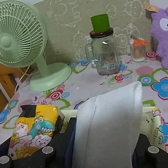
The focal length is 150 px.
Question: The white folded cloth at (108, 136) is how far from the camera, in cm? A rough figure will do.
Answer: 8 cm.

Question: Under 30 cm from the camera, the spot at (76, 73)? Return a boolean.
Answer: false

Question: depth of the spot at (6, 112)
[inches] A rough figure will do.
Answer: 18 in, roughly.

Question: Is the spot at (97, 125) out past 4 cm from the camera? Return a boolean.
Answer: true

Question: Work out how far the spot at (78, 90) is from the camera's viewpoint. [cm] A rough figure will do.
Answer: Roughly 44 cm.

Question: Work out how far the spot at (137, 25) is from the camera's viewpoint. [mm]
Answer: About 488 mm.

